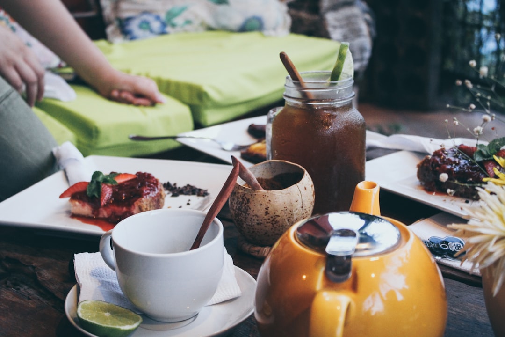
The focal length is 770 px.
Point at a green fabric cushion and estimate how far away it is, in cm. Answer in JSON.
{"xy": [220, 67], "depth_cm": 153.6}
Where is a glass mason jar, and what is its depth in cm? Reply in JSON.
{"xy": [321, 137], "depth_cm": 73.4}
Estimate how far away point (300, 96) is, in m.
0.730
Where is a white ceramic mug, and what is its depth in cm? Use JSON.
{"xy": [165, 261], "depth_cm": 57.4}
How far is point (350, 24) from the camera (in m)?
2.159
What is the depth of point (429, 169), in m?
0.806
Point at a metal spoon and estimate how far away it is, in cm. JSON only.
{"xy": [219, 142], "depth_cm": 98.0}
